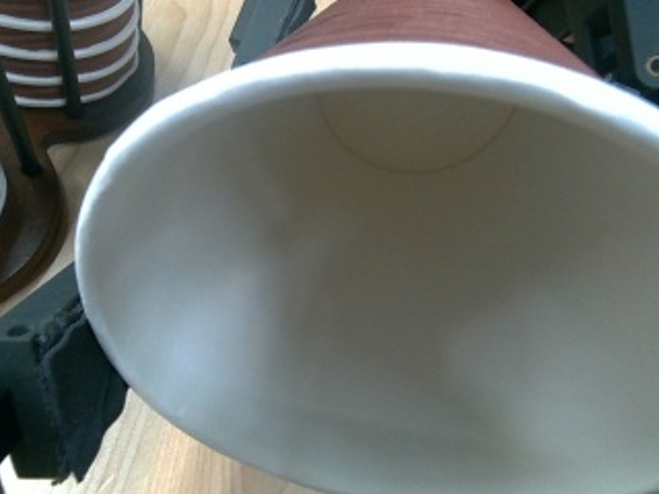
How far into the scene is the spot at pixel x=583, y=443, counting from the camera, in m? 0.073 metres
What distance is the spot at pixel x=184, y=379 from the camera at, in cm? 7.8 centimetres
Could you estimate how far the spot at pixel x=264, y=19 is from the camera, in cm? 10.1 centimetres
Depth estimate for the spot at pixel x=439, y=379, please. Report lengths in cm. 9.2 centimetres
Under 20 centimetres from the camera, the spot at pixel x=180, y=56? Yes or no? no
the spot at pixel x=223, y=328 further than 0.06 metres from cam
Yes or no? yes
